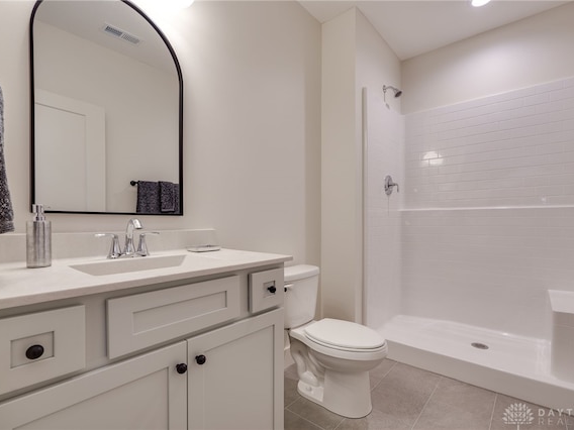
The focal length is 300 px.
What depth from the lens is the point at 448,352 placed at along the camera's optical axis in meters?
1.99

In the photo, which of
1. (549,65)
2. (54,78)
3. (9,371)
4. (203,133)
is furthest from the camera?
(549,65)

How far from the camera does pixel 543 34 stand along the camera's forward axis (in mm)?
2285

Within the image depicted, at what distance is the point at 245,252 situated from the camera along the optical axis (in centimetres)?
137

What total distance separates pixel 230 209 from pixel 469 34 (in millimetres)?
2538

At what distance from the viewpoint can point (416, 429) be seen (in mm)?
1471

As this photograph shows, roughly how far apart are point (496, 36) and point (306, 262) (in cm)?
242

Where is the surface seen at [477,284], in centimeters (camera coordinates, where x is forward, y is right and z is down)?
(248, 158, 57)

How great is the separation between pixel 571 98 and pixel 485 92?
566 millimetres

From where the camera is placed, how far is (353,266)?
2164 millimetres

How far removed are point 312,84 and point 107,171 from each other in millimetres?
1604

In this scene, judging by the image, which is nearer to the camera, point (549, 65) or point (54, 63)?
point (54, 63)

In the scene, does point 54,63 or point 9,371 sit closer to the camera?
point 9,371

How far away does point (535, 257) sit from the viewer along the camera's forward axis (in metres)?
2.25

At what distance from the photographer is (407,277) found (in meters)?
2.85

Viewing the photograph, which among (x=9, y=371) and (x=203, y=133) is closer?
(x=9, y=371)

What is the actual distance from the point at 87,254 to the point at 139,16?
1.04 metres

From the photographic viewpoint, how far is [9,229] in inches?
30.2

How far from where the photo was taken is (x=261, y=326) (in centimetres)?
111

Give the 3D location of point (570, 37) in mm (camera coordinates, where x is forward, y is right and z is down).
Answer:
(2187, 2082, -1302)

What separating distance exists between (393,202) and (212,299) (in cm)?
220

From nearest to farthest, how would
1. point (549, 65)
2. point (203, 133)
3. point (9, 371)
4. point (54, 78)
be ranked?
point (9, 371) → point (54, 78) → point (203, 133) → point (549, 65)

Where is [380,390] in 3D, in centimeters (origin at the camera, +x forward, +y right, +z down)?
(181, 56, 106)
